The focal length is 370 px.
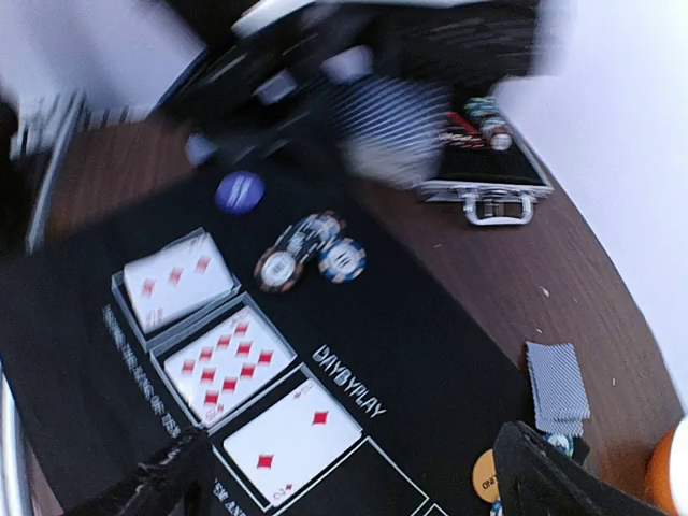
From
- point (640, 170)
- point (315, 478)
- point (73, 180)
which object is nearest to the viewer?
point (315, 478)

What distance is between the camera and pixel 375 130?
0.142 meters

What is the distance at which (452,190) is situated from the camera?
1.320ft

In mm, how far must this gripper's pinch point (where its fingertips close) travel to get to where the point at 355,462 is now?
178

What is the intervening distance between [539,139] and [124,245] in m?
0.627

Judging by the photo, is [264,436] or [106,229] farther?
[106,229]

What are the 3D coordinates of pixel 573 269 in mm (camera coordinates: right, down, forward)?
(284, 18, 404)

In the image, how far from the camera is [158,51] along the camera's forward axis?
409mm

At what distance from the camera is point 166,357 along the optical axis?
257mm

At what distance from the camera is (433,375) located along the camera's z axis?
290 mm

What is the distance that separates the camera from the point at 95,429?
20.8 cm

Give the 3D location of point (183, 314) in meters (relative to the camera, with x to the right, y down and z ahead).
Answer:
(-0.138, 0.050, 0.280)

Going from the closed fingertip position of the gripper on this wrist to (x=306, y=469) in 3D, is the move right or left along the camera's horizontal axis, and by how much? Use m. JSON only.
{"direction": "left", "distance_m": 0.032}

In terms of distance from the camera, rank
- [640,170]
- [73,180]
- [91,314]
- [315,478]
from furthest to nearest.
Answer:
[640,170] > [73,180] > [91,314] > [315,478]

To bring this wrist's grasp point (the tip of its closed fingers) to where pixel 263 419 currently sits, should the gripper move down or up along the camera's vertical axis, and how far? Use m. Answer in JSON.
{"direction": "down", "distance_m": 0.067}

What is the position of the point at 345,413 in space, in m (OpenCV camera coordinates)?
(-0.003, 0.121, 0.261)

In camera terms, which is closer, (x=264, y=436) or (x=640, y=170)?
(x=264, y=436)

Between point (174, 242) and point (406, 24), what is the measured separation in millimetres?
294

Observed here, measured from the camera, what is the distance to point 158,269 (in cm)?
29.5

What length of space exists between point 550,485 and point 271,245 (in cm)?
30.5

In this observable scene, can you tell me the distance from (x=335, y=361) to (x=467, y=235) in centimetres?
21.1

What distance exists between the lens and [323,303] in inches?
12.33

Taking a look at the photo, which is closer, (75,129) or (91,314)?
(91,314)

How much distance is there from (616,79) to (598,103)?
0.167ft

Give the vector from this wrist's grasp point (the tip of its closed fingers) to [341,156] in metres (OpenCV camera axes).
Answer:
(-0.005, -0.096, 0.058)

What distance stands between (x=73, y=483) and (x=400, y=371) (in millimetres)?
279

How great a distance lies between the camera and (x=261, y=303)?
0.991ft
